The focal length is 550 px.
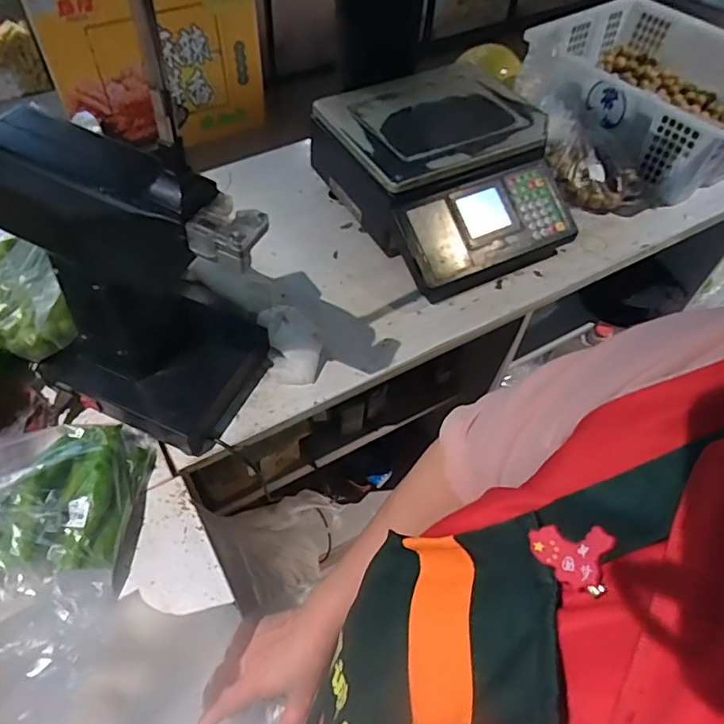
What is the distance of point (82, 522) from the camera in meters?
0.594

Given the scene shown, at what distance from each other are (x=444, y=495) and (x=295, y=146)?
93.8 cm

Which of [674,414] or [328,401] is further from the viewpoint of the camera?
[328,401]

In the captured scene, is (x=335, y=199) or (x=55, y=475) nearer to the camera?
(x=55, y=475)

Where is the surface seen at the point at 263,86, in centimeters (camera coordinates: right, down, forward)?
(-46.2, -124.8, 254.5)

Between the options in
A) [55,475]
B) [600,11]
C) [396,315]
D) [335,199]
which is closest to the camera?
[55,475]

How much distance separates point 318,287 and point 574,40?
778 mm

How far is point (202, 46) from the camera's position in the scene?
2.135 m

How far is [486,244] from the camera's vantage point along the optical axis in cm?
91.5

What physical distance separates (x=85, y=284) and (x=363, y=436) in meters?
0.684

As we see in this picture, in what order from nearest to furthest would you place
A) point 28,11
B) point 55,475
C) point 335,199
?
point 55,475, point 335,199, point 28,11

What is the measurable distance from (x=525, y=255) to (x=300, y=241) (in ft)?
1.275

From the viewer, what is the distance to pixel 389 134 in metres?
0.944

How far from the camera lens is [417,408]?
120.1 centimetres

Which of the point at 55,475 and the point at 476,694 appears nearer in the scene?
the point at 476,694

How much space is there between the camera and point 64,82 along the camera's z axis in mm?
1979

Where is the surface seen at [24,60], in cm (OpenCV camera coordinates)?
(-114.1, -101.1, 182.7)

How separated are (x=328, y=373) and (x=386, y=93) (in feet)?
1.754

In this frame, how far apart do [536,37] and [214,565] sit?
110.2 centimetres

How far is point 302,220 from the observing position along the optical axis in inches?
41.29

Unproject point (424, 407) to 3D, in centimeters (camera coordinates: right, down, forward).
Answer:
(13.2, 10.2, 120.6)

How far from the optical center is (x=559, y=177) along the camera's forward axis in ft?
3.528

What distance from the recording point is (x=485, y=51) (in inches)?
44.23
